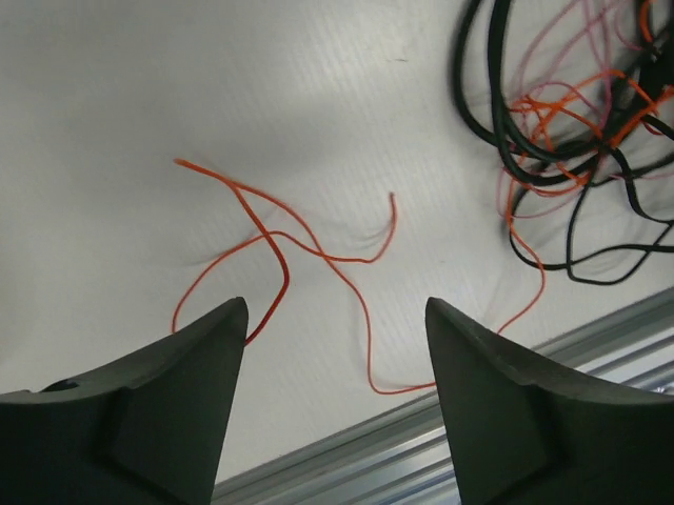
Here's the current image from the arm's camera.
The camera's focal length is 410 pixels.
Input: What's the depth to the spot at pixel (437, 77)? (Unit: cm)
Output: Roughly 21.0 centimetres
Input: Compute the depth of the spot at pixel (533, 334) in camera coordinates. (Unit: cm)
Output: Roughly 30.3 centimetres
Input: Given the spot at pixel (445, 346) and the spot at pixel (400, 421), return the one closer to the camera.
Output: The spot at pixel (445, 346)
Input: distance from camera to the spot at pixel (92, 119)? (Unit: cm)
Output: Roughly 19.3 centimetres
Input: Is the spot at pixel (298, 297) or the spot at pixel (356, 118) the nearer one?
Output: The spot at pixel (356, 118)
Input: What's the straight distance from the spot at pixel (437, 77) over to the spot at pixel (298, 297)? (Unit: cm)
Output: Roughly 14.5 centimetres
